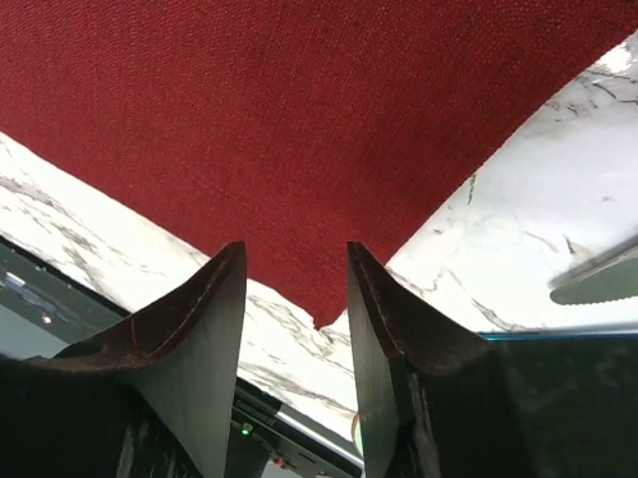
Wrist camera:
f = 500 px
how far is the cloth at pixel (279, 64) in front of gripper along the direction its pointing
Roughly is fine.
approx. 2 inches
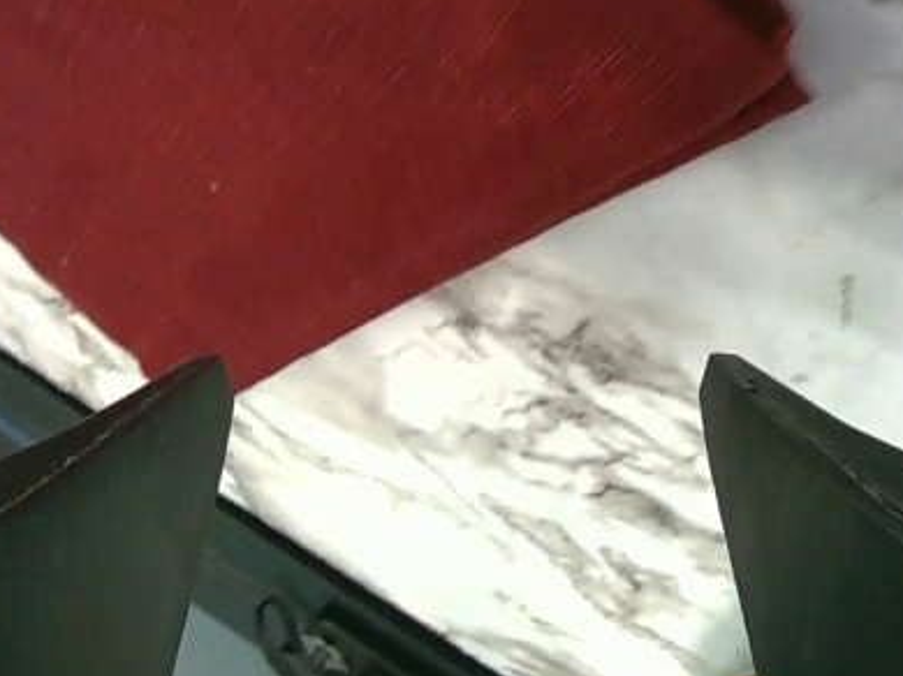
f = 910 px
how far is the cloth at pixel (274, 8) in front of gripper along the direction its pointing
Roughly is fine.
approx. 3 inches
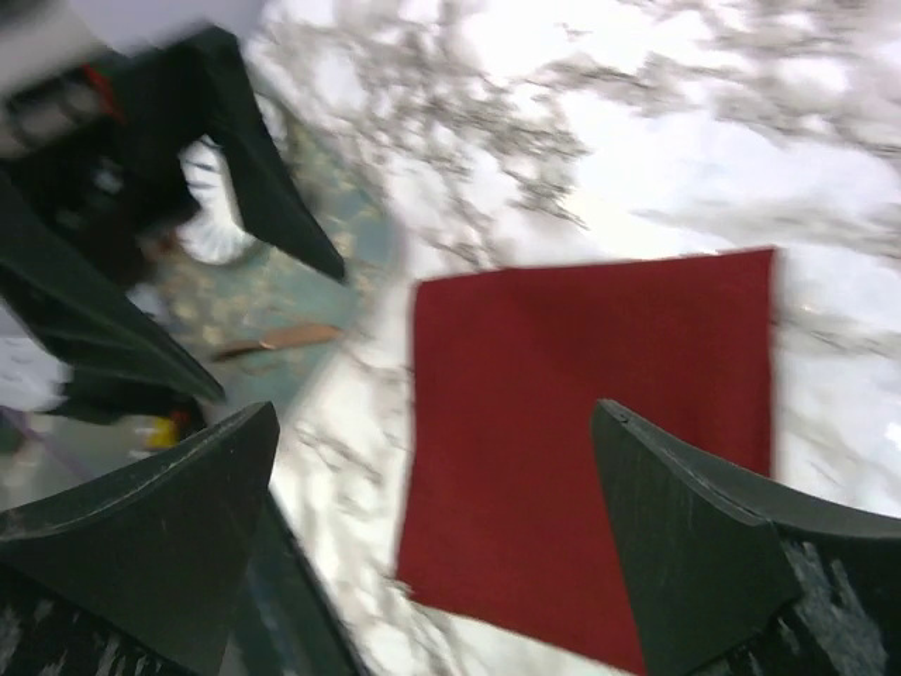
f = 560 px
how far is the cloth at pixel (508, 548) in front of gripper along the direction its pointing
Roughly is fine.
approx. 2 inches
